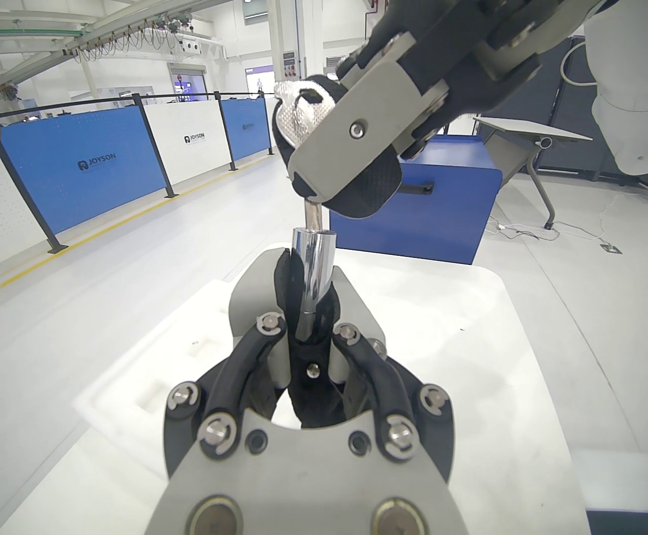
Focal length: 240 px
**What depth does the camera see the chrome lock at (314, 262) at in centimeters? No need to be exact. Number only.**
11

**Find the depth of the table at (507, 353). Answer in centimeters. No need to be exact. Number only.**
38

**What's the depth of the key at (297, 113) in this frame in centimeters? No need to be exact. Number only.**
9

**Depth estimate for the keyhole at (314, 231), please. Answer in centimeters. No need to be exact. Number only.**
11

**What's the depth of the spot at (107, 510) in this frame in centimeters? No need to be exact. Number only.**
23

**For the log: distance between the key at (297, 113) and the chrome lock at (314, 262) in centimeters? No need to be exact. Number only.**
6

